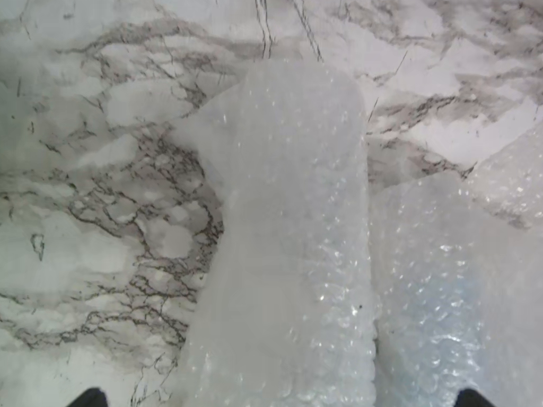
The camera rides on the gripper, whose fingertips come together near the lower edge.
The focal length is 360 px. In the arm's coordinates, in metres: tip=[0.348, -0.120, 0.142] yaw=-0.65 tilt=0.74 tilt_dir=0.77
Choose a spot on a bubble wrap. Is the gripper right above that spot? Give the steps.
Bubble wrap: pixel (278, 354)
Spot straight below the gripper: (257, 371)
Gap right in the picture ≈ 0.009 m
Gap up in the picture ≈ 0.006 m
Picture right, in the arm's axes = (cos(yaw), sin(yaw)) = (cos(-0.65), sin(-0.65)) = (0.796, -0.605)
Picture up, in the arm's axes = (-sin(yaw), cos(yaw)) = (0.605, 0.796)
Move = gap right · picture right + gap up · picture up = 0.009 · (0.796, -0.605) + 0.006 · (0.605, 0.796) = (0.011, -0.001) m
New position = tip + move = (0.348, -0.120) + (0.011, -0.001) = (0.359, -0.121) m
Distance to move = √(0.011² + (-0.001)²) = 0.011 m
Lined up (within 0.02 m)? 0.011 < 0.02, so yes
